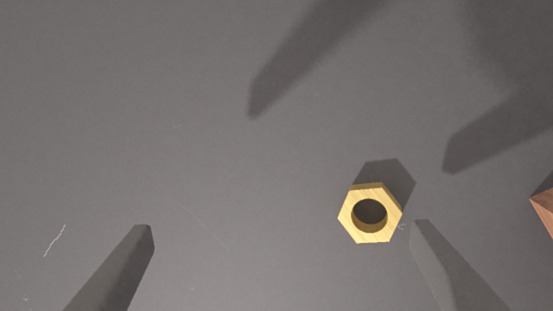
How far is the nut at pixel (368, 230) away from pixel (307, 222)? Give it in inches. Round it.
It's about 1 inch.

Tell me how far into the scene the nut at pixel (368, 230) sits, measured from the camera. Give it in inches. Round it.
Its depth is about 5 inches.

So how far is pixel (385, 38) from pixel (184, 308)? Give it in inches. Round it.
Roughly 6 inches.

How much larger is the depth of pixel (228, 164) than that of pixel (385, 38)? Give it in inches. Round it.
Something like 1 inch.

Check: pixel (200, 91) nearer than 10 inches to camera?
yep

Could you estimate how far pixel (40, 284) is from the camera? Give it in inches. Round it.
I'd estimate 7 inches.

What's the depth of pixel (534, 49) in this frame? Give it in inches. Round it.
Depth: 5 inches.

